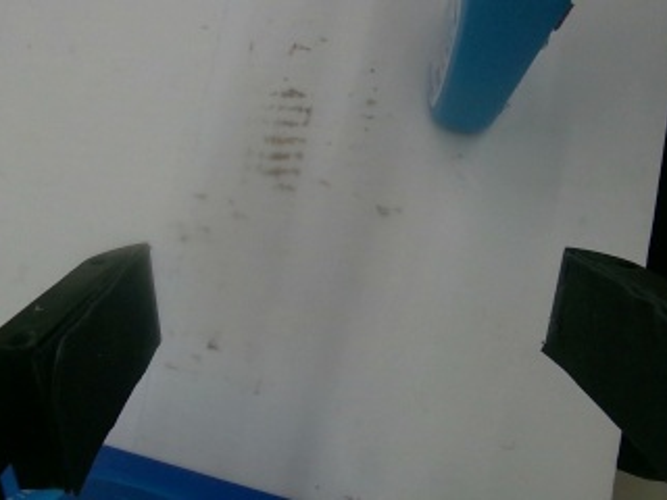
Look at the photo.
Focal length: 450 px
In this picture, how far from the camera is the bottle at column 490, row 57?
21.3 centimeters
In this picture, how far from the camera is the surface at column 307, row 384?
29.4 centimeters
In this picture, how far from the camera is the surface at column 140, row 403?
30.0 centimeters
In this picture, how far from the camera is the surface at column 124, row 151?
31.9 centimeters
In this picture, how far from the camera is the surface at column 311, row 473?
28.8 centimeters
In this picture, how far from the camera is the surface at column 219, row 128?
31.5 centimeters
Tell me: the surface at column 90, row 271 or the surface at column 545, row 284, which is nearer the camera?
the surface at column 90, row 271
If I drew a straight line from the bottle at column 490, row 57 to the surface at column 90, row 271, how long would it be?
20.0 centimeters
